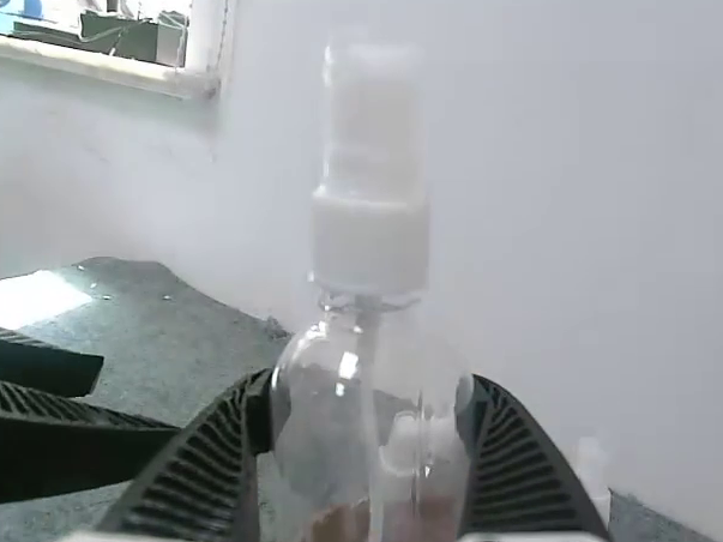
(1) What's nearer the camera in this picture, point (x=397, y=253) or point (x=214, y=98)?
Solution: point (x=397, y=253)
(2) Of the two, point (x=282, y=302) and point (x=712, y=330), which is closest to the camera?
Solution: point (x=712, y=330)
(3) Compute the norm of the vector from point (x=676, y=462) to point (x=282, y=302).
Solution: 16.7 in
(4) Relative to the camera, is point (x=676, y=462) nearer than point (x=255, y=308)? (yes/no)
Solution: yes
